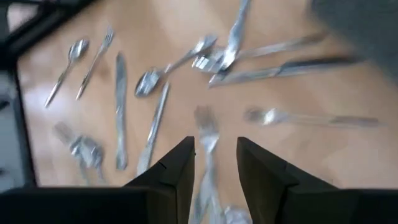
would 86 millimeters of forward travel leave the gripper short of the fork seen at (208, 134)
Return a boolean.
true
